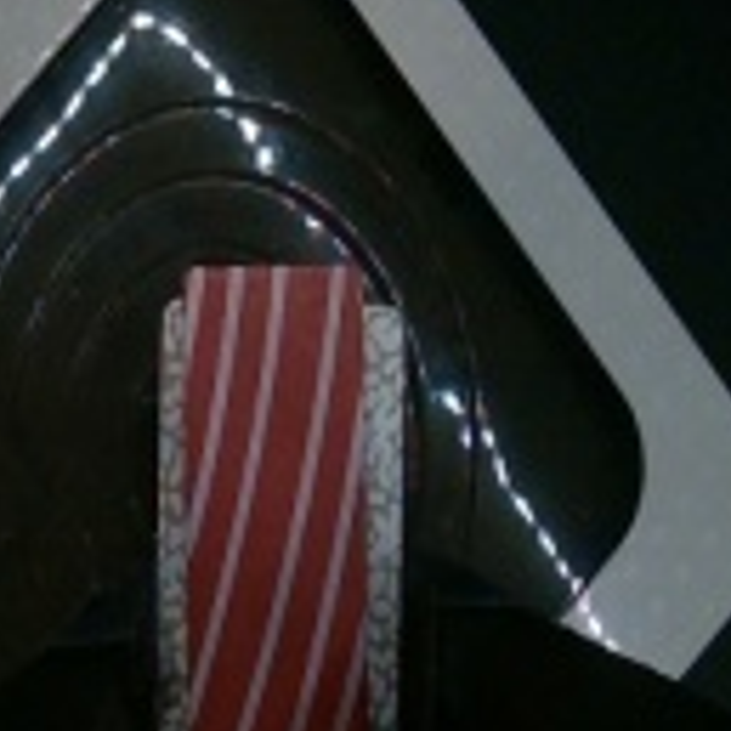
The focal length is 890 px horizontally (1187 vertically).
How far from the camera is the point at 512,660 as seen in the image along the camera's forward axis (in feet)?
0.337

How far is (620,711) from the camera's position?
3.61 inches

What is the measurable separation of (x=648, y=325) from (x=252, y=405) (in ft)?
0.294

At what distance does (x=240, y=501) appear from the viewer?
116 mm

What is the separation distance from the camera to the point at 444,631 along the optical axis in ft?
0.368

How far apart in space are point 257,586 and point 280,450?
14mm

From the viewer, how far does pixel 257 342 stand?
11.7cm

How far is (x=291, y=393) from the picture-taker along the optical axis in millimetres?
117

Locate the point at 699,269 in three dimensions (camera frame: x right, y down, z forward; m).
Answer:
(0.069, -0.015, 0.202)

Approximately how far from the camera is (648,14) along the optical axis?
0.205 meters

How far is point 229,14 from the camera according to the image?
17.5cm

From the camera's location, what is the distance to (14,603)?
161 millimetres

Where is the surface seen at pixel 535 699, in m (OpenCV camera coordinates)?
(0.018, 0.026, 0.094)

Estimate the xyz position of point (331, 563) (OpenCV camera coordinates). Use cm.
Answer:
(-0.5, 2.0, 11.6)

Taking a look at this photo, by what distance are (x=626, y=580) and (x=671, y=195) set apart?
68 millimetres

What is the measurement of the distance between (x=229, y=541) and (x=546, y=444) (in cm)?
7.9
